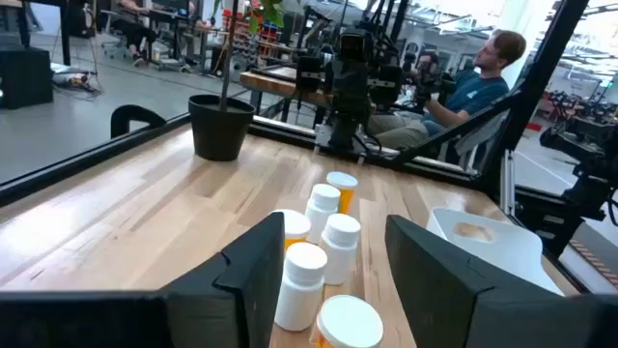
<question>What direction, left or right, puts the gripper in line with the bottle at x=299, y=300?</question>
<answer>Left.</answer>
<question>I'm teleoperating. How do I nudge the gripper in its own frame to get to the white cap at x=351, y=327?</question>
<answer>Right 0.6 in, down 4.4 in and forward 2.7 in.</answer>
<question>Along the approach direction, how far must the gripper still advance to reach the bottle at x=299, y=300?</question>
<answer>4.6 in.</answer>
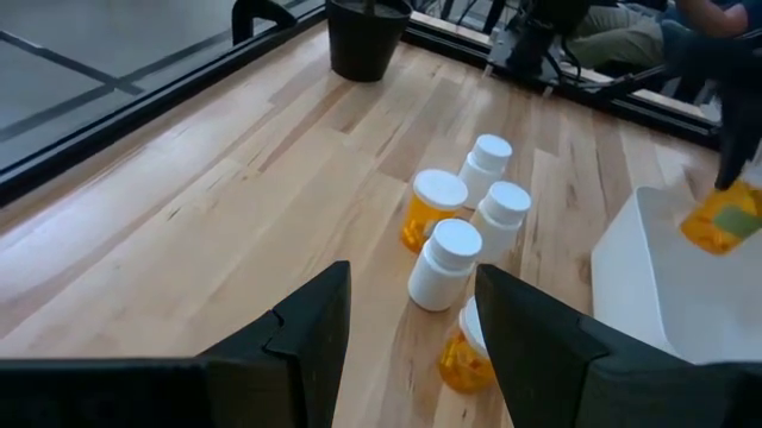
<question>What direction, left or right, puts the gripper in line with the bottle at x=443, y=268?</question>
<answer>Right.</answer>
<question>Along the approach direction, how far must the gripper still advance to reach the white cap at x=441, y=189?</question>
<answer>8.3 in.</answer>
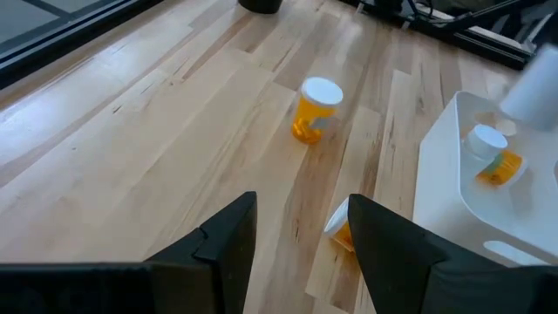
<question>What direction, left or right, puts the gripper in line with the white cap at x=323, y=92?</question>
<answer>Right.</answer>
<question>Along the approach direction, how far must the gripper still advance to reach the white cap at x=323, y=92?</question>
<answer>8.4 in.</answer>
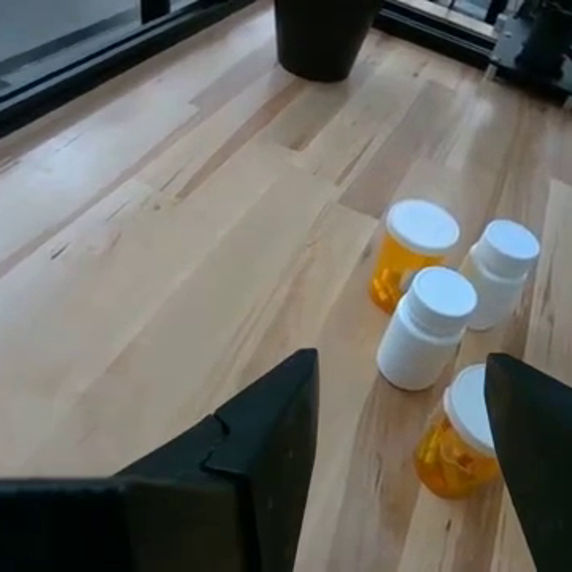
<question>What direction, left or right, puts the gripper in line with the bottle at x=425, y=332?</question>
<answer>Right.</answer>
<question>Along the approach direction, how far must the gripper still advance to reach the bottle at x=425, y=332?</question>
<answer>6.1 in.</answer>
